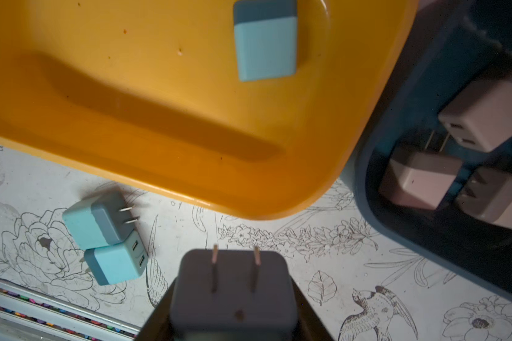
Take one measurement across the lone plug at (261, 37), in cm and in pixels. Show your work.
Physical size ~ 4.1 cm
Endpoints: (234, 39), (297, 36)
Size in pixels = sqrt((297 - 234)**2 + (39 - 36)**2) = 63 px
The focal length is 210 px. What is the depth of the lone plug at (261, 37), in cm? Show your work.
Distance from the camera = focal length * physical size / size in pixels = 210 * 4.1 / 63 = 13.7 cm
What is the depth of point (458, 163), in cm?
16.3
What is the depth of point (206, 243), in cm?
22.2
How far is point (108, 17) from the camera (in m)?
0.156
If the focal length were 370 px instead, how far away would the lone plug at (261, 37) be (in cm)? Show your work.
Distance from the camera = focal length * physical size / size in pixels = 370 * 4.1 / 63 = 24.1 cm
